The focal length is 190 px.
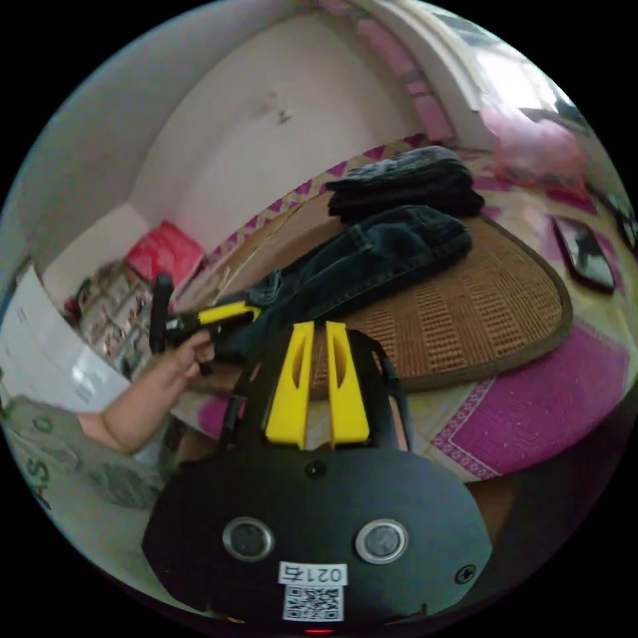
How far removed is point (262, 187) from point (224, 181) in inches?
20.57

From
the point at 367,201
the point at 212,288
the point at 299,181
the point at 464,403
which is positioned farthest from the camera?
the point at 299,181

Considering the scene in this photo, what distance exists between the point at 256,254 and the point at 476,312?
1.052 metres

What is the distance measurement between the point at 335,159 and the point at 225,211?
59.32 inches

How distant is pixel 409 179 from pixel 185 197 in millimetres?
2938

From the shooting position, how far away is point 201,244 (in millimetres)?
2431

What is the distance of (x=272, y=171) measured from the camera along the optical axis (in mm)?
1591

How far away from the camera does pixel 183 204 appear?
1923 millimetres

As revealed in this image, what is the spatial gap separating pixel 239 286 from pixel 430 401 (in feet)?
2.525

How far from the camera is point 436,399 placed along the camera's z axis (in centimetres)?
15.3

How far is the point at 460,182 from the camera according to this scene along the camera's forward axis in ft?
0.816

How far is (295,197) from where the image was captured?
5.750 feet

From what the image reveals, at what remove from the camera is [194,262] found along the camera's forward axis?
2416 millimetres

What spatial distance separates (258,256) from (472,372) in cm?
100.7

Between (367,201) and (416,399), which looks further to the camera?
(367,201)

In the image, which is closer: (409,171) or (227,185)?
(409,171)

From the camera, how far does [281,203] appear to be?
72.10 inches

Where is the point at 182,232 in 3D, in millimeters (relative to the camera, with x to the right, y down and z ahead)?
(-2147, -1430, 2266)

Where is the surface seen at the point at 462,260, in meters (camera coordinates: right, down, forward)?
(0.206, -0.094, 0.220)

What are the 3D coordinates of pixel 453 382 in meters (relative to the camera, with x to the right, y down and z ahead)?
(0.127, 0.055, 0.150)

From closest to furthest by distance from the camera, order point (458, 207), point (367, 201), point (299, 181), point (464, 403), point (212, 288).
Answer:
point (464, 403) < point (458, 207) < point (367, 201) < point (212, 288) < point (299, 181)

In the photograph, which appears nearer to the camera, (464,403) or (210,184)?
(464,403)

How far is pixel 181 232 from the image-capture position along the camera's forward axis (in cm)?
225.0
